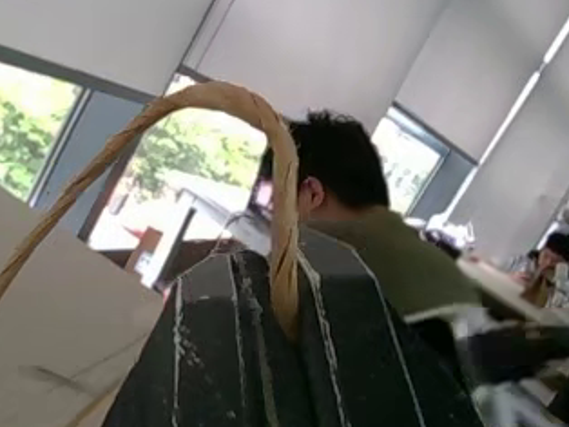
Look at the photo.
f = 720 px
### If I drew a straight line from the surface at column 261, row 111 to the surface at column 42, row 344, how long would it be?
521 mm

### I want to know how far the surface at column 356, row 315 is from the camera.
72 mm

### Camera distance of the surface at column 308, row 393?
66 mm

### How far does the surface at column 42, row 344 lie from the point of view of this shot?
557 mm

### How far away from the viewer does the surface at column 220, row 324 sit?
72 mm

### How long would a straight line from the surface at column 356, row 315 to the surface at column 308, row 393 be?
10 mm

